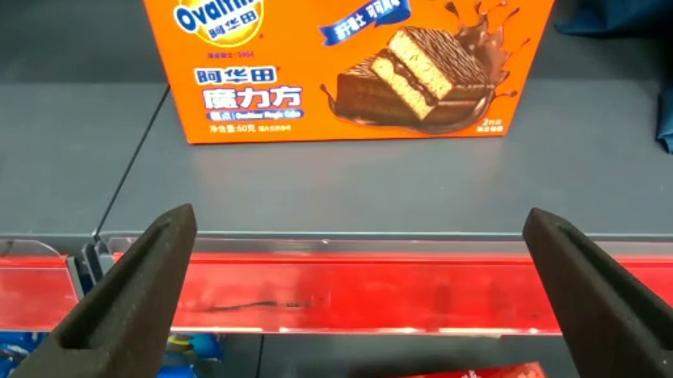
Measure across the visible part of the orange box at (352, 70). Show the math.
Real size ≈ 18.8 cm
Endpoints: (165, 70), (529, 70)
Size in pixels = 529 - 165 = 364 px
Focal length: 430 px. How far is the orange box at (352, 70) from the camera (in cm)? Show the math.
Distance = focal length · real size / size in pixels = 430 · 18.8 / 364 = 22.2 cm
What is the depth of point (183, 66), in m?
0.22
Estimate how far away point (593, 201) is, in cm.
22.0
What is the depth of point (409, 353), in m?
0.60
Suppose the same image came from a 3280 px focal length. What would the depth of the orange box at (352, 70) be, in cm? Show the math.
Distance = focal length · real size / size in pixels = 3280 · 18.8 / 364 = 169.4 cm
